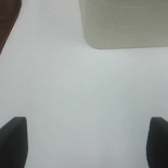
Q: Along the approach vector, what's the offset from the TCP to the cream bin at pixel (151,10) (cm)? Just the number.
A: 28.2
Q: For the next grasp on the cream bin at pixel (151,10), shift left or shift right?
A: right
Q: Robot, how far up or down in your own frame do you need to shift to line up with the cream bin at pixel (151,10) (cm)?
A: up by 2.3
